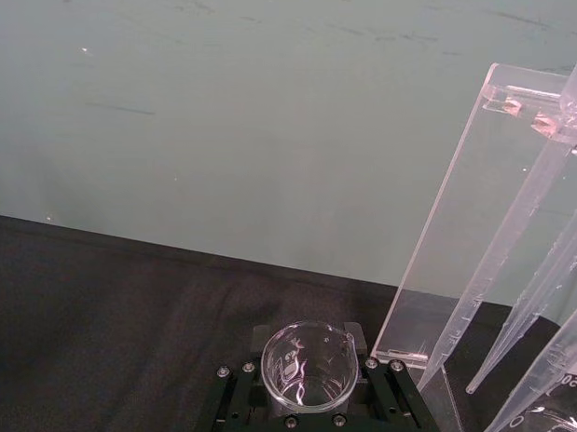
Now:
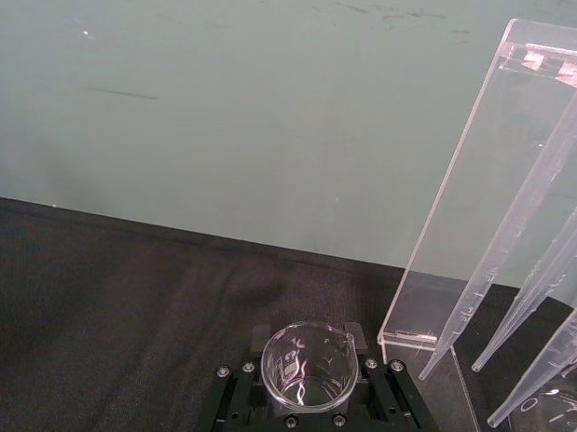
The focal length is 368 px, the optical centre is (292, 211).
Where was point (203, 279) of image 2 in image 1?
[201, 298]
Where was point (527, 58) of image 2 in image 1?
[507, 100]
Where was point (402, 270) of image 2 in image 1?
[395, 288]
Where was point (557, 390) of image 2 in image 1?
[543, 408]
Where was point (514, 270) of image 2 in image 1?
[504, 284]
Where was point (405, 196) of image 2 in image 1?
[397, 211]
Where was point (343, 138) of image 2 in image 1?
[337, 154]
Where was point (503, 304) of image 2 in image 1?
[495, 324]
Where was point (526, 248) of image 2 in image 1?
[516, 262]
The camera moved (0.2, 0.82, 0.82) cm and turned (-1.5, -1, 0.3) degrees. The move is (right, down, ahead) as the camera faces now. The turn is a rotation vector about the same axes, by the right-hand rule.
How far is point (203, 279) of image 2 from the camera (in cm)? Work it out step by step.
In image 1: (201, 298)
Lens distortion: small
Without the rotation = (201, 298) rotated by (1.5, 1, -0.3) degrees = (209, 288)
Disparity in y = 288 - 279 = 9 px, too small to triangulate
Depth by eye ≈ 26.0 cm
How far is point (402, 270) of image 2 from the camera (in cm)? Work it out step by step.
In image 1: (395, 288)
Lens distortion: small
Without the rotation = (395, 288) rotated by (1.5, 1, -0.3) degrees = (402, 278)
Disparity in y = 278 - 270 = 8 px, too small to triangulate
Depth by eye ≈ 29.4 cm
